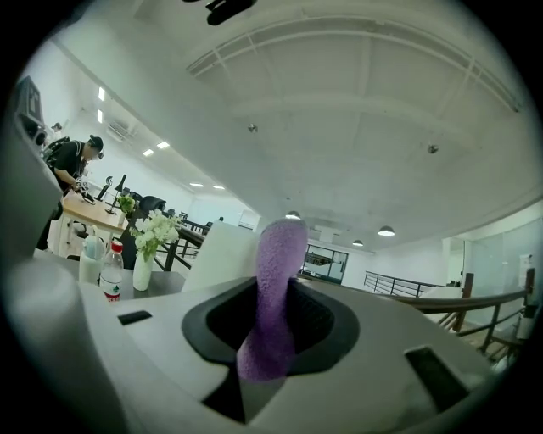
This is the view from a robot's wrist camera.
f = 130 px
Q1. Distance from camera to the shade at column 221, row 256: does it exceed 0.06 m? True or false?
A1. true

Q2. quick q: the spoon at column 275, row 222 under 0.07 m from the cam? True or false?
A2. I don't see the spoon anywhere in the frame.

